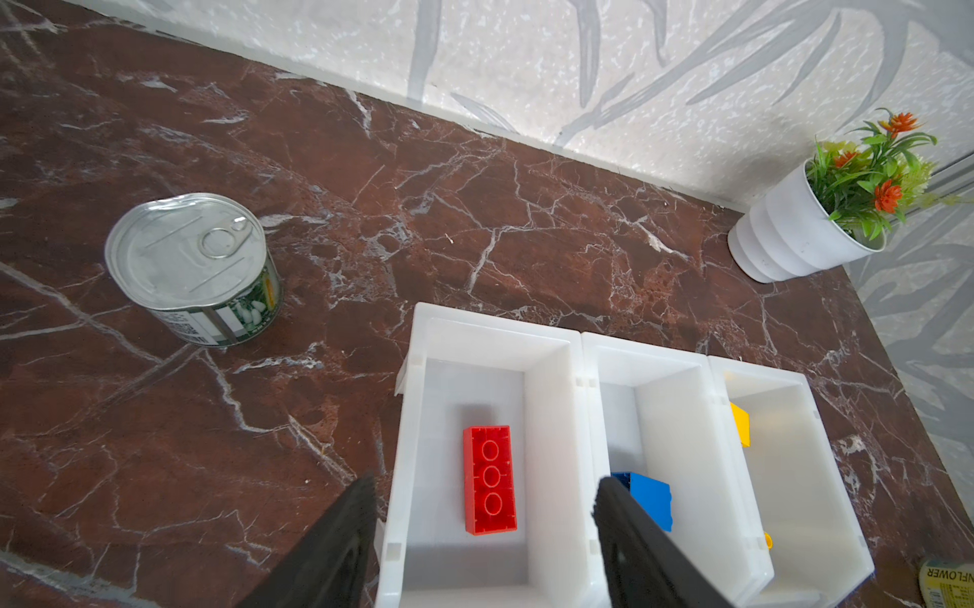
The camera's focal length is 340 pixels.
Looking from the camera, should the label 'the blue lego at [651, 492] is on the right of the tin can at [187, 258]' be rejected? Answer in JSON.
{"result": "no"}
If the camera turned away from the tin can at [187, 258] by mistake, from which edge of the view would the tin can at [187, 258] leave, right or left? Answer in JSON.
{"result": "left"}
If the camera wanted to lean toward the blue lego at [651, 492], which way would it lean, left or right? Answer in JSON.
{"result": "right"}
